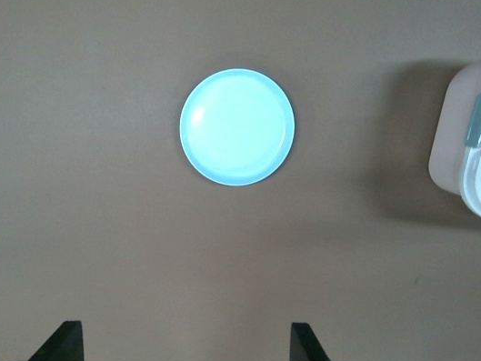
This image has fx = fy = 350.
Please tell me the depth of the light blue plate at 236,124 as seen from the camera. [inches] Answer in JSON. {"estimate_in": 22.9}
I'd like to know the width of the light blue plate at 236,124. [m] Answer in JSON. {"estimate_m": 0.185}
